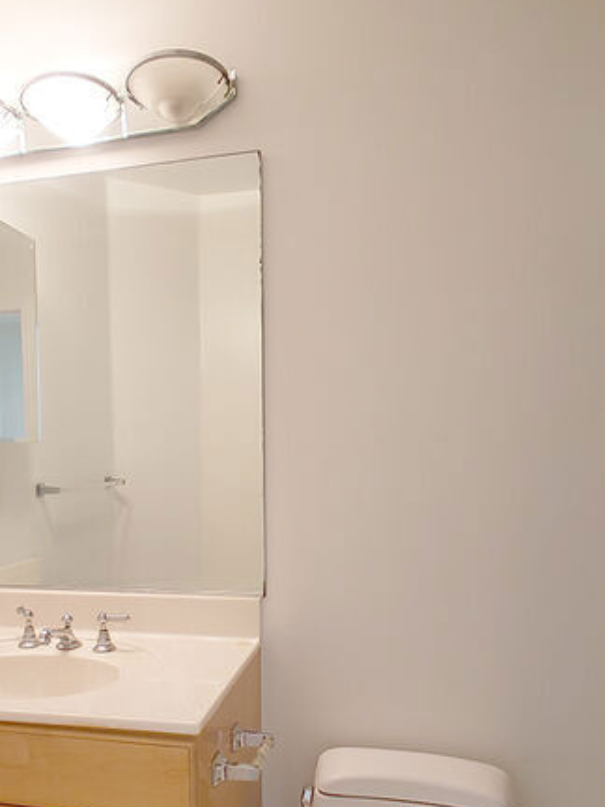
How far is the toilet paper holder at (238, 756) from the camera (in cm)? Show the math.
Edge pixels: (213, 757), (267, 756)
Actual span ≈ 10.8 cm
Span in the image = √((267 - 213)² + (757 - 756)²) = 54 px
Focal length ≈ 660 px
Depth = focal length · actual span / span in the image = 660 · 10.8 / 54 = 132.0 cm
